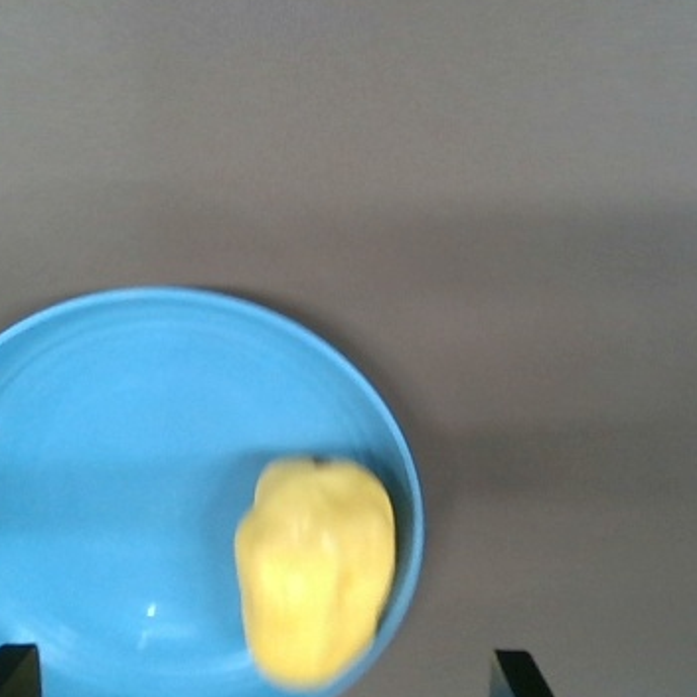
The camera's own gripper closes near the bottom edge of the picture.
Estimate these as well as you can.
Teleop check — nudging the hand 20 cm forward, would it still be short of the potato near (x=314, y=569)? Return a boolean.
false
